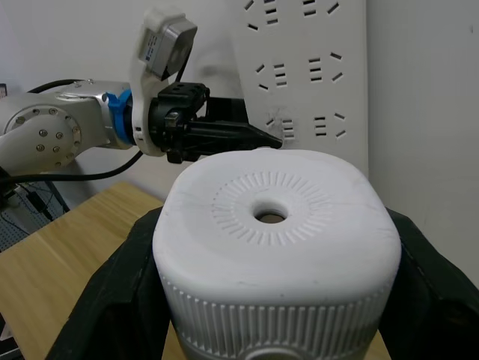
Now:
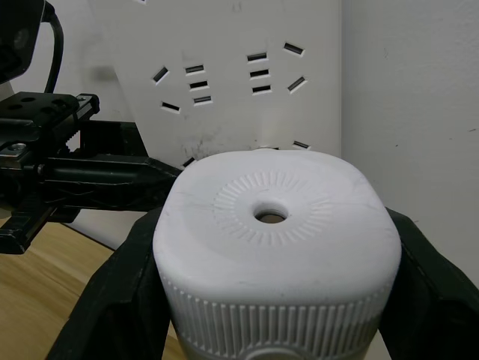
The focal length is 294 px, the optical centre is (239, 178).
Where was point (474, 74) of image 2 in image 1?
[461, 62]
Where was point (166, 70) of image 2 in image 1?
[263, 65]
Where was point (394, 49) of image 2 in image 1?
[406, 49]
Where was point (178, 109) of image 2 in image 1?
[267, 88]
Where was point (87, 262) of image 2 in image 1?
hidden
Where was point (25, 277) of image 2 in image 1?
hidden
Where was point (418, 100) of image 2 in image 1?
[426, 82]
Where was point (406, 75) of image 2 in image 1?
[416, 65]
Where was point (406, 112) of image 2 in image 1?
[418, 91]
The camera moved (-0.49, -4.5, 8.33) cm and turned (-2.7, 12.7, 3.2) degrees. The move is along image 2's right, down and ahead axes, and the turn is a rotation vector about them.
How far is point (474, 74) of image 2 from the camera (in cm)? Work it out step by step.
In image 1: (461, 62)
Lens distortion: too large to triangulate
Estimated depth ~ 11.8 cm
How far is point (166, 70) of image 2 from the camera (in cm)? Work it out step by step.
In image 1: (263, 65)
Lens distortion: small
Corrected for the turn = (263, 65) rotated by (2.7, -12.7, -3.2) degrees = (190, 48)
Disparity in x = 190 - 166 = 24 px
Pixels from centre = 190 - 239 = -49 px
Depth = (focal length * move right - pixels from centre * move ahead) / disparity = (294 * (-0.49) - (-49) * 8.33) / 24 = (-144.06 - (-408.17)) / 24 = 264.11 / 24 = 11.0 cm
